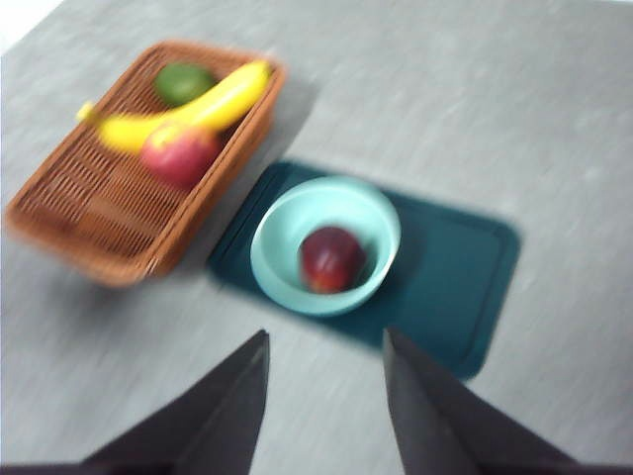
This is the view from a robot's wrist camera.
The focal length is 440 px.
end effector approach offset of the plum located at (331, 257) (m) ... 0.228
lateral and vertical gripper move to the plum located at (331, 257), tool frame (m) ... right: 0.006, down: 0.076
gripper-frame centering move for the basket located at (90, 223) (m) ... left: 0.253, down: 0.090
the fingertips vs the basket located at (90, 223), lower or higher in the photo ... lower
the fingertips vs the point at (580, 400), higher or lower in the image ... higher
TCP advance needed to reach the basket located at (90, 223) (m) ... 0.353
